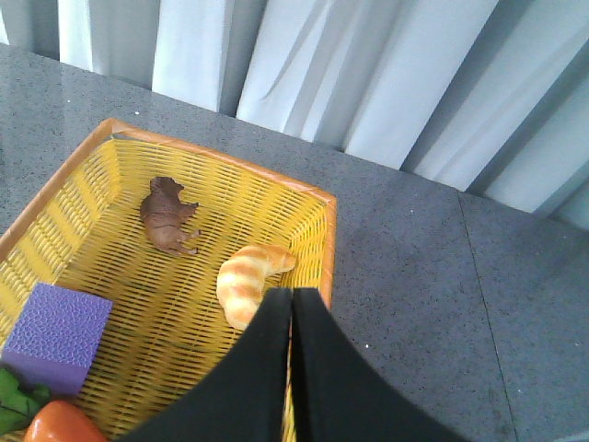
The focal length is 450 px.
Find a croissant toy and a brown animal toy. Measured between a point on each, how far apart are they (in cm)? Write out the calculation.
Croissant toy: at (244, 272), depth ≈ 46.1 cm
Brown animal toy: at (162, 211), depth ≈ 49.2 cm
Gap across the image ≈ 11.1 cm
Depth gap = 49.2 − 46.1 = 3.1 cm
Total distance = √(gap across the image² + depth gap²) = √(11.1² + 3.1²) = 11.5 cm
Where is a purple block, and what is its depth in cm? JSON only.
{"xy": [53, 340], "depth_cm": 33.9}
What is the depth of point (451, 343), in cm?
54.5
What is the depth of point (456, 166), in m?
0.73
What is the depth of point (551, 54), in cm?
57.6
